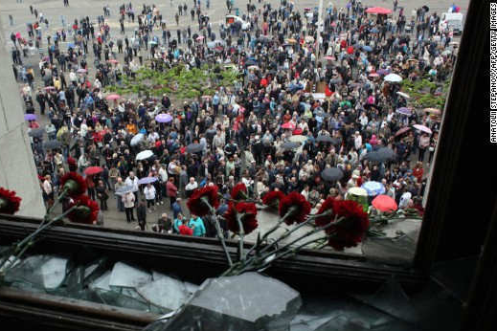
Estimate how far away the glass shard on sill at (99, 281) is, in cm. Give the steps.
Edges: (89, 285), (109, 285)
True size ~ 14.0 cm
Apparent size = 109 - 89 = 20 px
Focal length ~ 510 px
Depth = focal length * true size / apparent size = 510 * 14.0 / 20 = 357.0 cm
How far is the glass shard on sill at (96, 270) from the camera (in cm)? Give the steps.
Edges: (81, 281), (107, 259)
True size ~ 24.2 cm
Apparent size = sqrt((107 - 81)**2 + (281 - 259)**2) = 34 px
Depth = focal length * true size / apparent size = 510 * 24.2 / 34 = 363.0 cm
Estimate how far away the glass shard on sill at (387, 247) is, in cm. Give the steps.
Edges: (361, 249), (417, 239)
True size ~ 36.9 cm
Apparent size = sqrt((417 - 361)**2 + (249 - 239)**2) = 57 px
Depth = focal length * true size / apparent size = 510 * 36.9 / 57 = 330.2 cm
